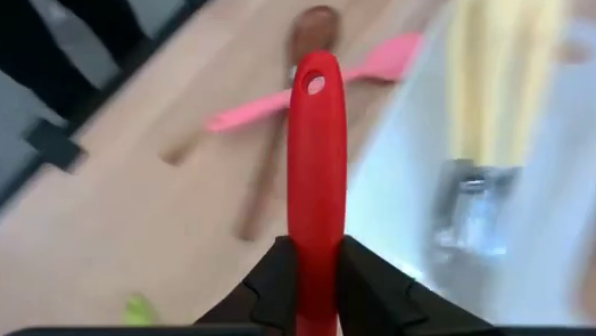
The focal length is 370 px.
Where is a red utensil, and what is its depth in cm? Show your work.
Location: (315, 152)
Endpoints: (288, 220), (344, 220)
Apparent size = 344 - 288 = 56 px
Physical size ≈ 1.5 cm
Distance = focal length × physical size / apparent size = 370 × 1.5 / 56 = 9.9 cm
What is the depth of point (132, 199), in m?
0.30
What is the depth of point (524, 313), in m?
0.25
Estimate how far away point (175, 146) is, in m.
0.31
